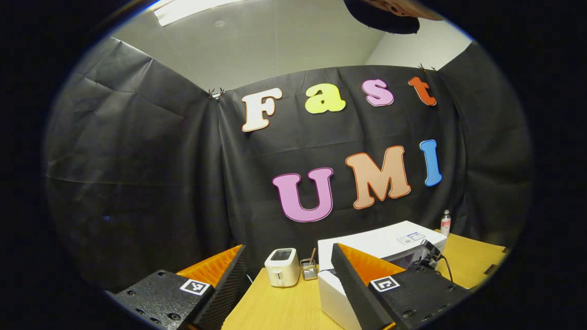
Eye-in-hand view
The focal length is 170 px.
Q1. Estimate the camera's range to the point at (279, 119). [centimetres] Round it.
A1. About 88 cm from the camera.

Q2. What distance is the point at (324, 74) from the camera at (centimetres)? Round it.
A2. It's 94 cm away.

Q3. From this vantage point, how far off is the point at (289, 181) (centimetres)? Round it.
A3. The camera is 79 cm from the point at (289, 181).

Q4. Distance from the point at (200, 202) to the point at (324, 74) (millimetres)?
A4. I get 1114 mm.

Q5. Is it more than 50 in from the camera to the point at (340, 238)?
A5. No.

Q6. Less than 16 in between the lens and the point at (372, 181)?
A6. No.

